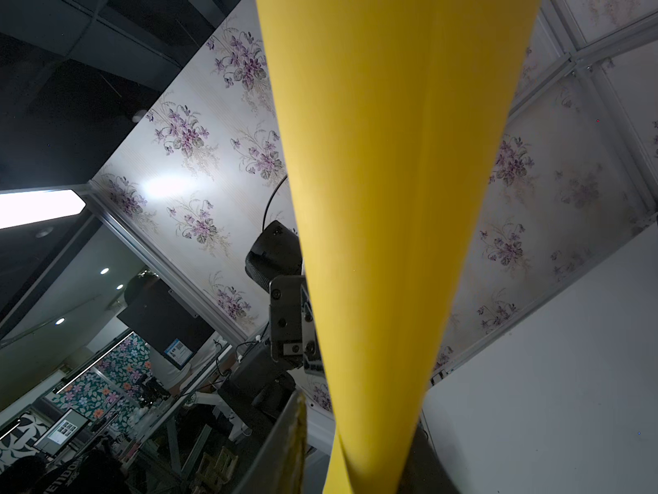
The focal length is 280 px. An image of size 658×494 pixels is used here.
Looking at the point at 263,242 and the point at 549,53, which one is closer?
the point at 263,242

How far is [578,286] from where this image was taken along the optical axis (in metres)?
0.613

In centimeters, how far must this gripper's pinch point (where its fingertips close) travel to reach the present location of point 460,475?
60.3

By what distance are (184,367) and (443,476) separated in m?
0.985

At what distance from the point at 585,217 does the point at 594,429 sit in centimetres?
48.5

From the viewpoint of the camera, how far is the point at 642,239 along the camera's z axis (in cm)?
58.2

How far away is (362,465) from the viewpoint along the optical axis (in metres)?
0.068

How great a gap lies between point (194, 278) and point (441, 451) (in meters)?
0.707

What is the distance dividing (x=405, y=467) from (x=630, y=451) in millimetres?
566

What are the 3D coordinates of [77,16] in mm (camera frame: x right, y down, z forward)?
(-1661, -1423, 1900)

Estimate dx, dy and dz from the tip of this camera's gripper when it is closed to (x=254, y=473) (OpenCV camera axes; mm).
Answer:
(-22, -3, -33)

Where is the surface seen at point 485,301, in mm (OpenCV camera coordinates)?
(433, 139, 746)

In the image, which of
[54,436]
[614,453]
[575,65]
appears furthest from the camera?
[54,436]

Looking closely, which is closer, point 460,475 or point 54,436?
point 460,475

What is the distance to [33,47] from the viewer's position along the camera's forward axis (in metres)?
1.951

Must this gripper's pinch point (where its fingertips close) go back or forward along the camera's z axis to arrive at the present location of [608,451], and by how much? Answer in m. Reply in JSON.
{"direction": "forward", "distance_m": 0.298}

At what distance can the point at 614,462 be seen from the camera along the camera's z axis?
15.00 inches

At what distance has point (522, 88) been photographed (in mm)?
608

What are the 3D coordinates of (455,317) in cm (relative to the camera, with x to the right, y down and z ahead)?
(35.7, 18.3, 76.3)

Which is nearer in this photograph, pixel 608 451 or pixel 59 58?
pixel 608 451

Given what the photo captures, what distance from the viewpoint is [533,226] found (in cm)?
69.1

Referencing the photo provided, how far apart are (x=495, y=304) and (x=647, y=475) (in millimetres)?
420

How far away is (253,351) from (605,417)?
0.567 metres

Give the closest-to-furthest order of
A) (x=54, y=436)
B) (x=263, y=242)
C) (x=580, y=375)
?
(x=263, y=242), (x=580, y=375), (x=54, y=436)

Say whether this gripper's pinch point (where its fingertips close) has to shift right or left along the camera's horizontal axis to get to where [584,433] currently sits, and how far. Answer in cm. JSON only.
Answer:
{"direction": "right", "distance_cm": 40.6}

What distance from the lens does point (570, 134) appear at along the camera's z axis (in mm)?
631

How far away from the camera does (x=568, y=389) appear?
48.5 cm
